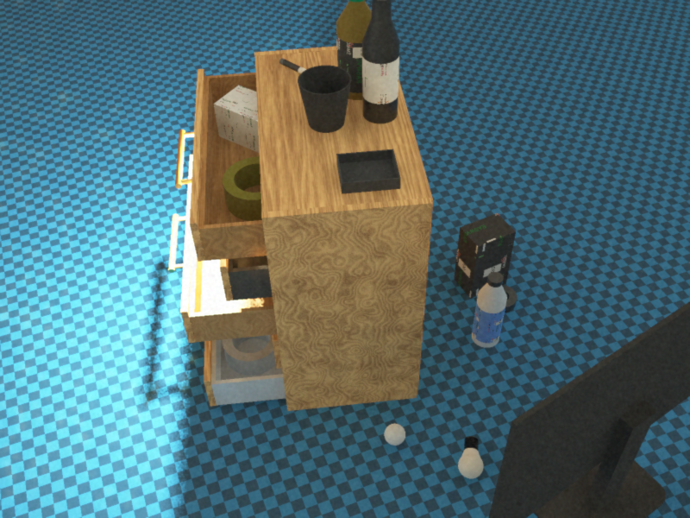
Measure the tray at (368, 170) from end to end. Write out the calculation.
Physical size ~ 9.4 cm
Endpoints: (338, 173), (398, 168)
Apparent size = sqrt((398 - 338)**2 + (173 - 168)**2) = 60 px
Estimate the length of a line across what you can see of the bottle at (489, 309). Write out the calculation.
Physical size ~ 5.6 cm
Endpoints: (476, 307), (504, 312)
Apparent size = sqrt((504 - 476)**2 + (312 - 307)**2) = 28 px
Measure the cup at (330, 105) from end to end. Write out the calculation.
Physical size ~ 11.0 cm
Endpoints: (320, 65), (336, 129)
Apparent size = sqrt((336 - 320)**2 + (129 - 65)**2) = 66 px
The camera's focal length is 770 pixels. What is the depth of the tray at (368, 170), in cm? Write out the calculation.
Distance = focal length * physical size / apparent size = 770 * 9.4 / 60 = 120.6 cm
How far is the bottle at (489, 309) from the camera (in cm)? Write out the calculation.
Distance = focal length * physical size / apparent size = 770 * 5.6 / 28 = 154.0 cm
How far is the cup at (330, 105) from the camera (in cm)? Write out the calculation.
Distance = focal length * physical size / apparent size = 770 * 11.0 / 66 = 128.3 cm
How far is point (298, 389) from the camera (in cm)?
146.2
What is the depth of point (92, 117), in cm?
222.2
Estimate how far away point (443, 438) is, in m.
1.458
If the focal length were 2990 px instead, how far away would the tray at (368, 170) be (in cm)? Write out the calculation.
Distance = focal length * physical size / apparent size = 2990 * 9.4 / 60 = 468.4 cm
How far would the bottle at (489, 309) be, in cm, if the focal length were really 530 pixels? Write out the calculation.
Distance = focal length * physical size / apparent size = 530 * 5.6 / 28 = 106.0 cm
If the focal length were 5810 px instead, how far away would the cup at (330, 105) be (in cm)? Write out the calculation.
Distance = focal length * physical size / apparent size = 5810 * 11.0 / 66 = 968.3 cm
